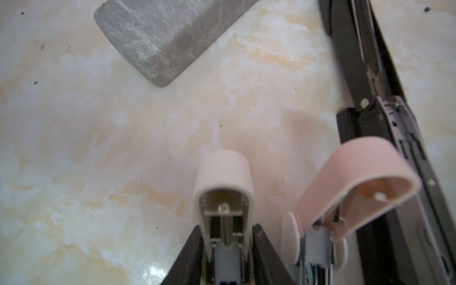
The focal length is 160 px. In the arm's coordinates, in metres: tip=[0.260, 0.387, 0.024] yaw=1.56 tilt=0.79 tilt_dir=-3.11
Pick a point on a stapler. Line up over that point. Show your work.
Stapler: pixel (365, 62)
Where the gripper would land: (226, 229)
Gap right in the picture: about 0.101 m
Gap up in the picture: about 0.106 m
Picture right, in the arm's axes = (cos(yaw), sin(yaw)) = (cos(1.56), sin(1.56)) = (0.011, 1.000)
Picture up, in the arm's axes = (-sin(yaw), cos(yaw)) = (-1.000, 0.011)
Move = gap right * picture right + gap up * picture up = 0.101 * (0.011, 1.000) + 0.106 * (-1.000, 0.011) = (-0.105, 0.102) m
New position = tip + move = (0.260, 0.387) + (-0.105, 0.102) = (0.155, 0.489) m
Distance to move = sqrt((-0.105)^2 + 0.102^2) = 0.146 m
Lined up before moving (within 0.02 m)? 0.146 >= 0.02, so no
